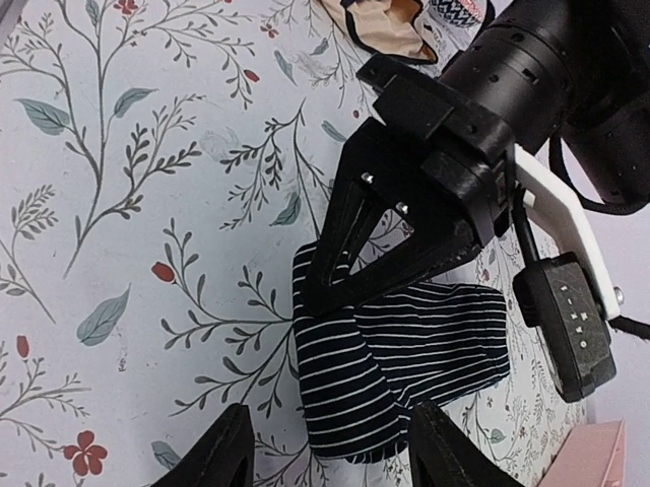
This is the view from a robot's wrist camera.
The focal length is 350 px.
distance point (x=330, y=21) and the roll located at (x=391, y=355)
27.5 centimetres
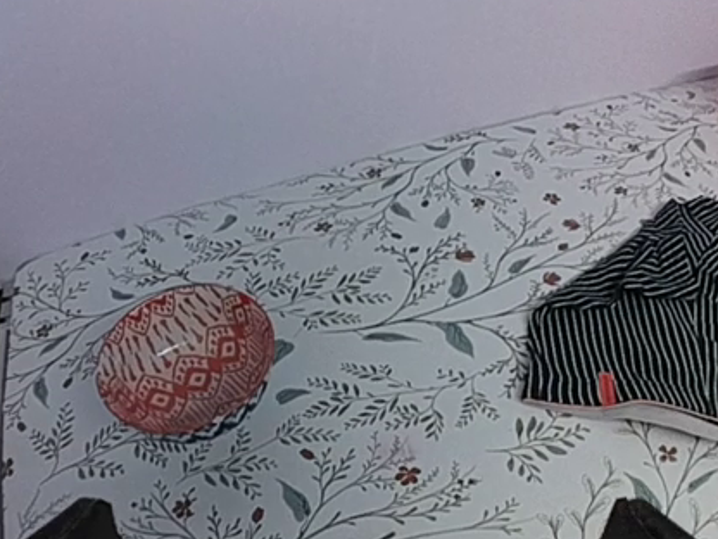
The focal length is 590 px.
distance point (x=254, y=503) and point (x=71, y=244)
33.6 centimetres
